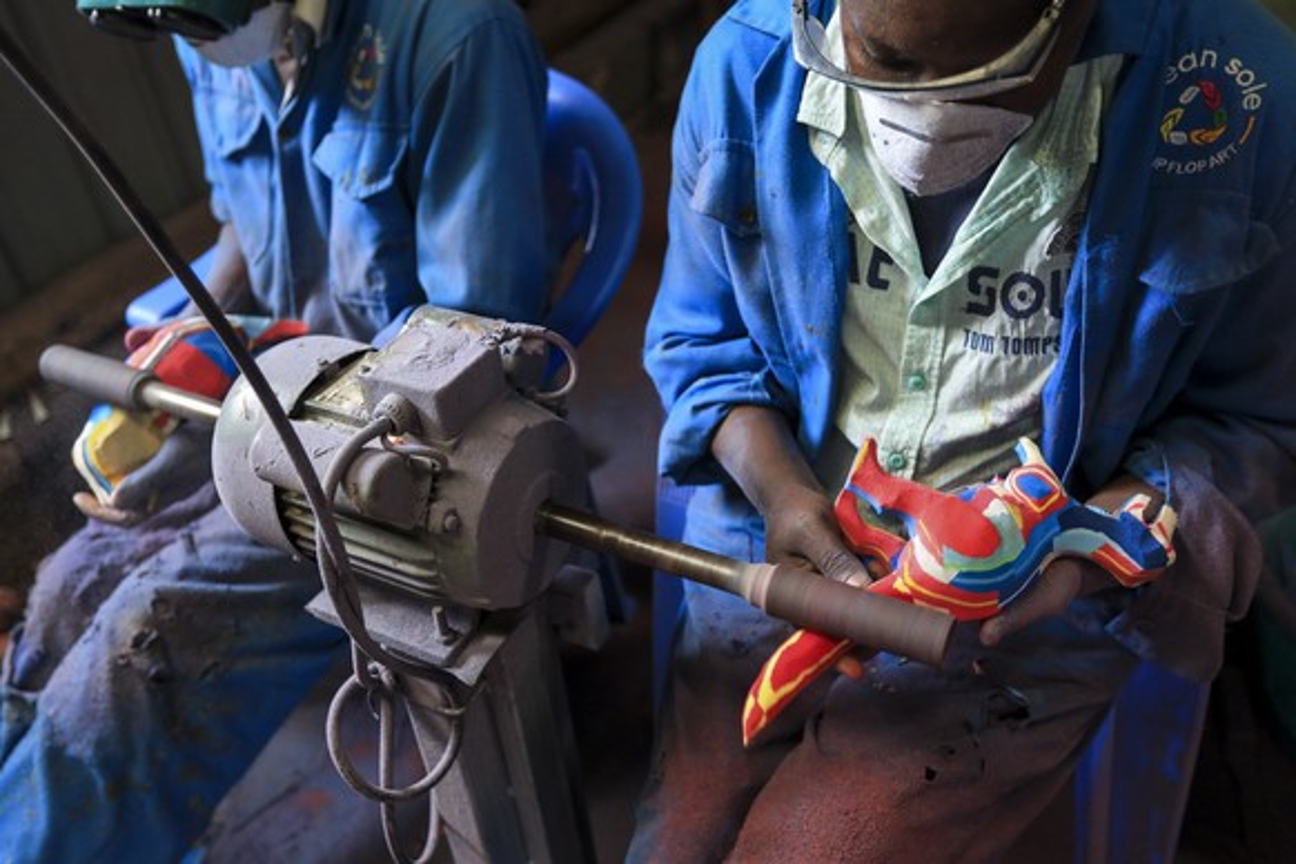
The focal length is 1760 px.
the colorful flip-flop animal figure @ column 965, row 555 or the blue coverall sleeve @ column 707, row 295 farther away: the blue coverall sleeve
the white face mask @ column 938, row 141 distance from viewpoint: 1.30 m
larger camera distance the metal shaft @ column 769, row 588 or pixel column 847, row 366: pixel column 847, row 366
camera depth of pixel column 448, row 263: 1.61 m
pixel column 1152, row 54 camera depth: 1.29 m
pixel column 580, row 609 depth (from camera): 1.32 m
